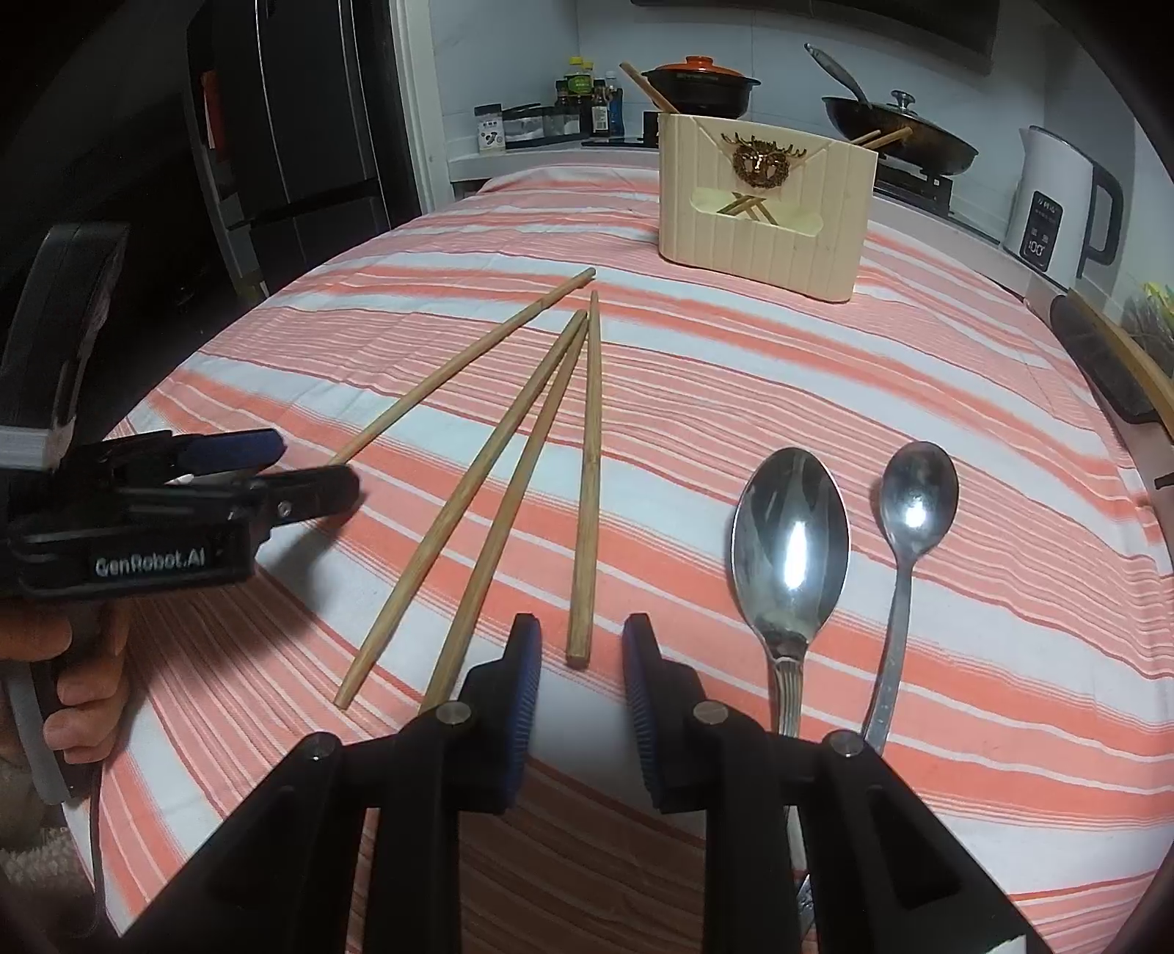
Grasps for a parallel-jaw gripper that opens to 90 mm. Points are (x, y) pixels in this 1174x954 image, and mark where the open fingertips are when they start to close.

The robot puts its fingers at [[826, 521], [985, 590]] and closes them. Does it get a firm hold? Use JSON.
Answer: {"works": false, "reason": "misses"}

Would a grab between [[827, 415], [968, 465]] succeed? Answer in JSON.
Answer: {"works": false, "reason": "misses"}

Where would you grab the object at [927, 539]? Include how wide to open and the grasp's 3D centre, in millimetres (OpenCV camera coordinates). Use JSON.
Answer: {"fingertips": [[860, 462], [966, 551]], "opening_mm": 58, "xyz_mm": [130, -1, 139]}

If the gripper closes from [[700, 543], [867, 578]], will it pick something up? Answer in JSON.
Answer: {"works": true}

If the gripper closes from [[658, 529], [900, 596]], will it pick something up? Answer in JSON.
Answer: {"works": true}

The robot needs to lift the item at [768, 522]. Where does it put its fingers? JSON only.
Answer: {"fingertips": [[696, 529], [872, 572]]}

